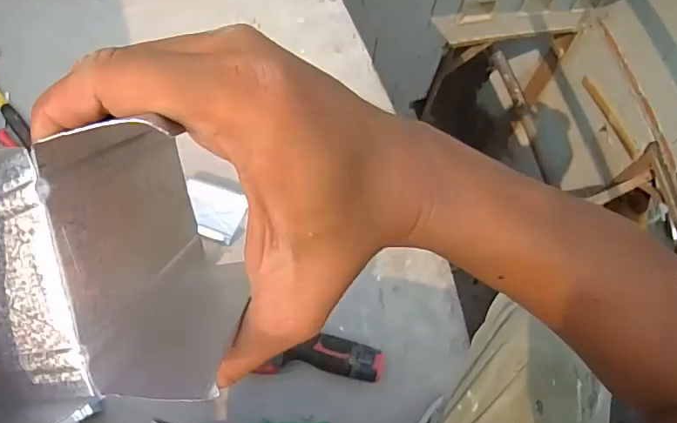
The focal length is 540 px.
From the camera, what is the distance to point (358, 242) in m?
0.17

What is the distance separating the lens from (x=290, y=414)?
2.212ft

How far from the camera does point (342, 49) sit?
2.948 feet

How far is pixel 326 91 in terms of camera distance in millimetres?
150

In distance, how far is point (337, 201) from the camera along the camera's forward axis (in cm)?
15.3

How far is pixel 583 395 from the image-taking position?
34.8cm

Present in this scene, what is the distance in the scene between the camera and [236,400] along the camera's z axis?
67.4cm

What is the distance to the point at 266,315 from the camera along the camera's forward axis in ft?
0.53

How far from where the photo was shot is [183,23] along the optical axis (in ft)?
2.79
